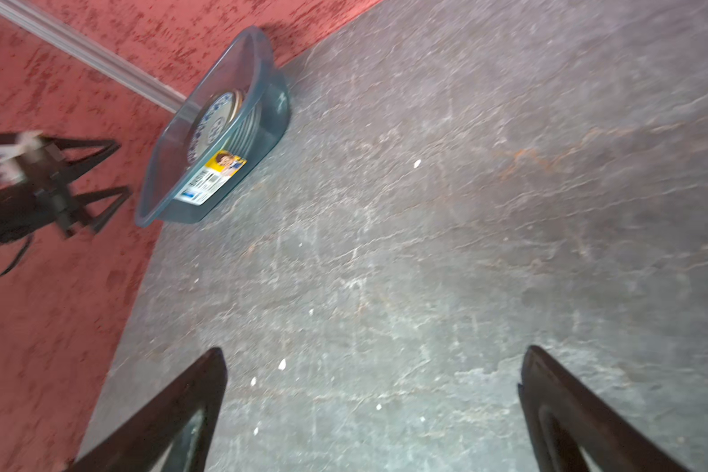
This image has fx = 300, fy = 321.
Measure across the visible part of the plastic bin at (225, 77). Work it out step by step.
Actual size ≈ 30.4 cm
Opposite edges: (153, 220), (274, 66)
Apparent size = √((274 - 153)² + (220 - 66)²) = 196 px
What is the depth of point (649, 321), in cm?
16.6
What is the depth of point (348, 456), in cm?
24.0
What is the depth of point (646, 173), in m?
0.189
